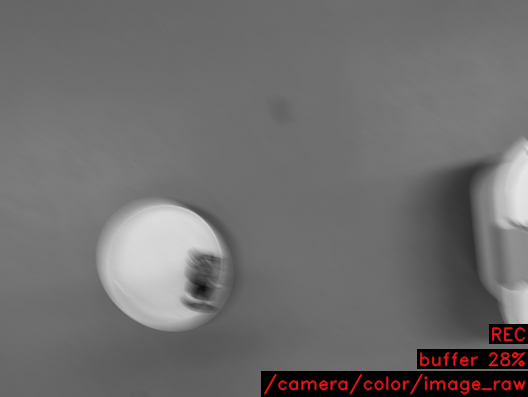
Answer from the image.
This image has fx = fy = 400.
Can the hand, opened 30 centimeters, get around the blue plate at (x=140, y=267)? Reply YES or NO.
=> YES.
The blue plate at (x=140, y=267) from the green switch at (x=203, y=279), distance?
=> 10.6 centimeters.
